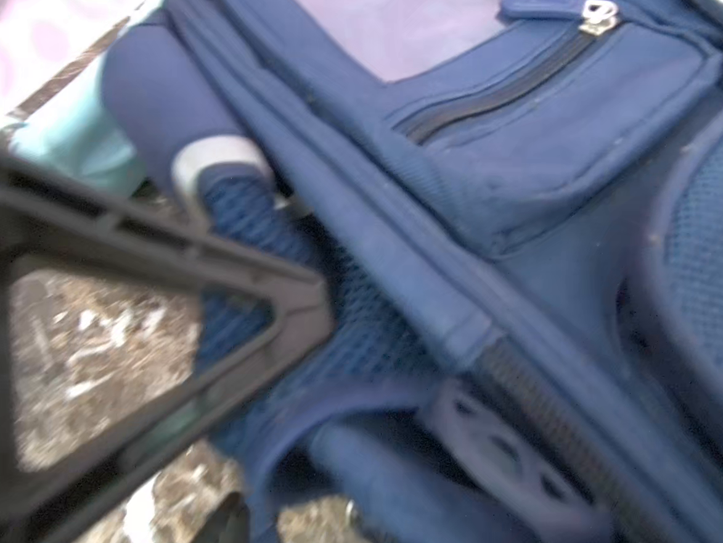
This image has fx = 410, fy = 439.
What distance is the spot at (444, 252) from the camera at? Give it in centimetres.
approx. 9.9 cm
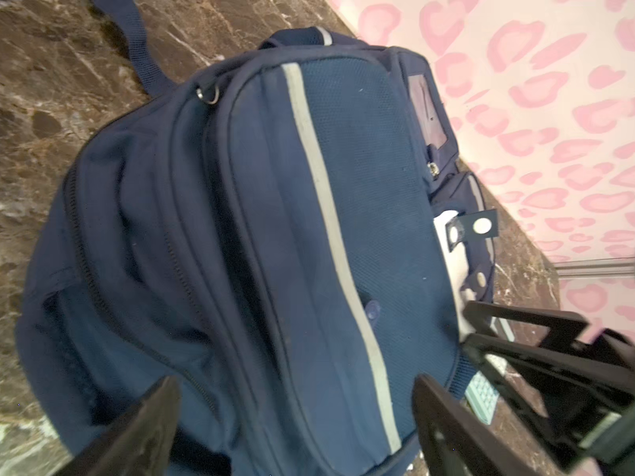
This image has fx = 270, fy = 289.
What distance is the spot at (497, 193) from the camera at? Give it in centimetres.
approx. 63.3 cm
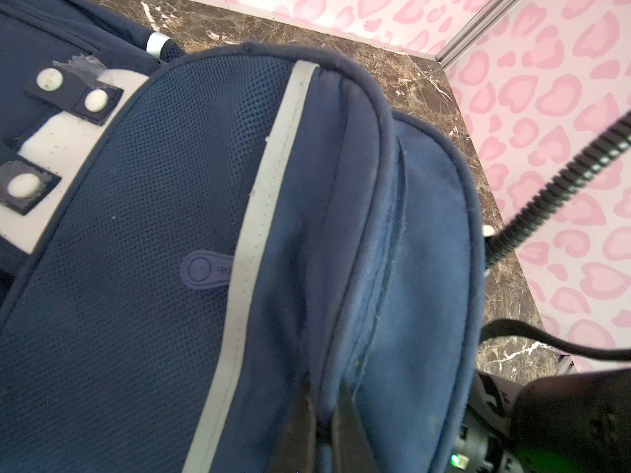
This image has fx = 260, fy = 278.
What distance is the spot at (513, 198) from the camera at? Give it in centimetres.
approx. 62.8 cm
